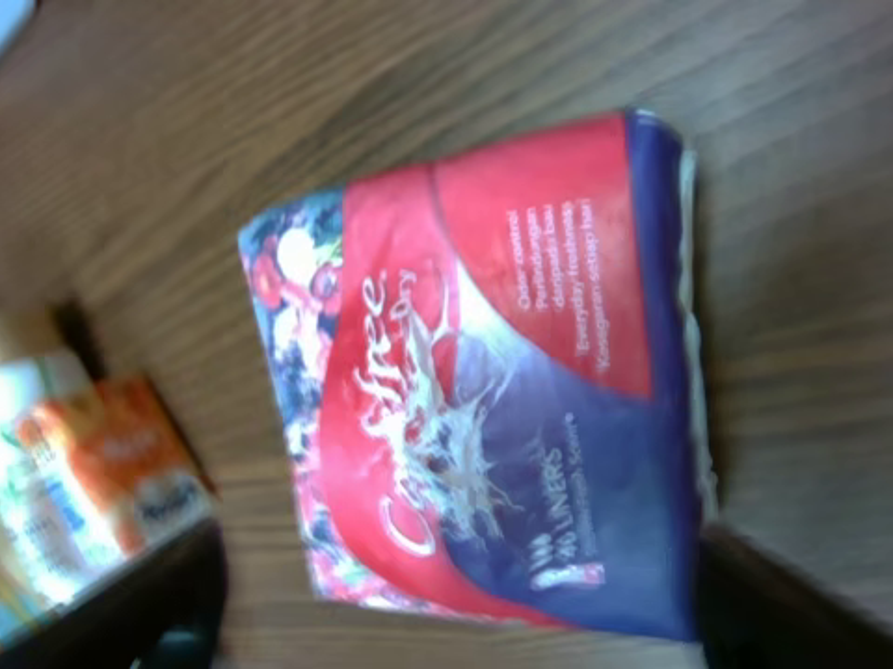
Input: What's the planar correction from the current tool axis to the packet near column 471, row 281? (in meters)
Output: 0.003 meters right, then 0.021 meters up
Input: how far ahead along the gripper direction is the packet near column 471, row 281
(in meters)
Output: 0.068 meters
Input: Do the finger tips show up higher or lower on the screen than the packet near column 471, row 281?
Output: lower
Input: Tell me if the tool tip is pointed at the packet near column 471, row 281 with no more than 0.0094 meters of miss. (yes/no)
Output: no
